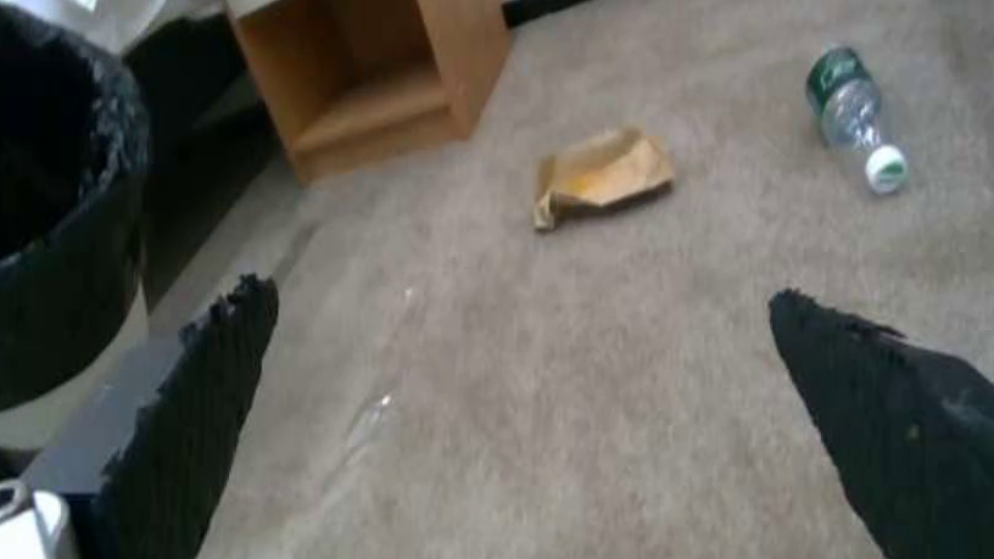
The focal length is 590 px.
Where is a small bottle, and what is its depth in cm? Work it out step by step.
Location: (842, 89)
Opposite edges: (827, 52), (882, 193)
Apparent span = √((882 - 827)² + (193 - 52)²) = 151 px
Real span ≈ 14.7 cm
Distance from the camera = focal length · real span / apparent span = 590 · 14.7 / 151 = 57.4 cm
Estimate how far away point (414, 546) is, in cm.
54.3
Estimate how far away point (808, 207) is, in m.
0.615
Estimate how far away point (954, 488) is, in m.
0.077
